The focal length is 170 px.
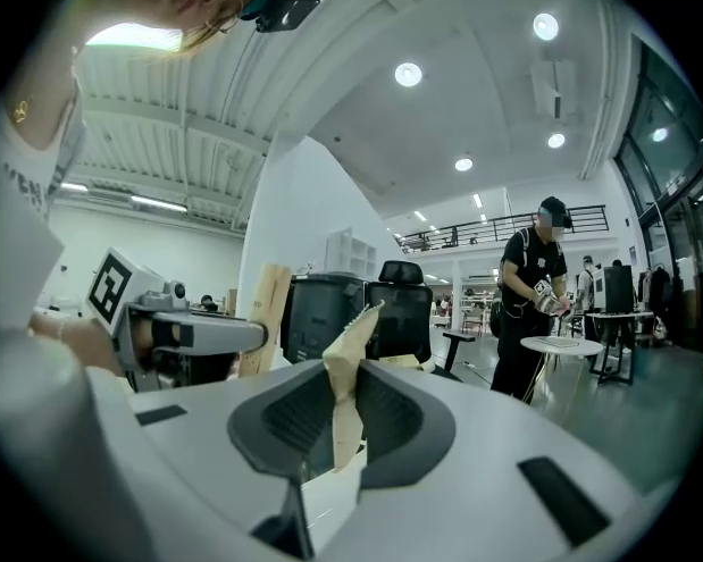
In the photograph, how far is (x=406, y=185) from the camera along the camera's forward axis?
587.4 cm

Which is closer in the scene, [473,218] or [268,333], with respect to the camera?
[268,333]

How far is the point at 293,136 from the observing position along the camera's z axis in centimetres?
130.7

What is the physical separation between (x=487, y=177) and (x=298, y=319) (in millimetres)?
6804

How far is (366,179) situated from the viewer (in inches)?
234.56

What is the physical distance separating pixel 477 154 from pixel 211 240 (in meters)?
7.775

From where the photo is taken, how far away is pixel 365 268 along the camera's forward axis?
9.612ft

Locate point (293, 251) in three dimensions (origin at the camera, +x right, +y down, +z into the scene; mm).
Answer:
(-806, -411, 2290)

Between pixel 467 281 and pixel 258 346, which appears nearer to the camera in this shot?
pixel 258 346

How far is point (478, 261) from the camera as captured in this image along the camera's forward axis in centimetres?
450.7

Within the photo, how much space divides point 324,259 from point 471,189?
19.489 ft

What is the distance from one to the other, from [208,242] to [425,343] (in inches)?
192.03

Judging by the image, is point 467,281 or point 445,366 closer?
point 445,366

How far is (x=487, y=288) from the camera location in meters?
4.535

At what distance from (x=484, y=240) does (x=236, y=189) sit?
6.586 meters

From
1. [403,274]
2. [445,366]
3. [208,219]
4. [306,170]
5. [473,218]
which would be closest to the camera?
[445,366]

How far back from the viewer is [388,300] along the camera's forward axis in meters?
1.235

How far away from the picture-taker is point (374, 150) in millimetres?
4617

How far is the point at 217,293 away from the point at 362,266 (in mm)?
3569

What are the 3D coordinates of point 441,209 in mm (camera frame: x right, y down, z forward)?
(3561, -2832, 6058)

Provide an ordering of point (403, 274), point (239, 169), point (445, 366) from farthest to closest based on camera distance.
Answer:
point (239, 169), point (403, 274), point (445, 366)

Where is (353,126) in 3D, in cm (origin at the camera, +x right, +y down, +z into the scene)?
(7.8, -435.7, 385.0)

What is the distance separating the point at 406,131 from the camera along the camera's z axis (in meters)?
3.742
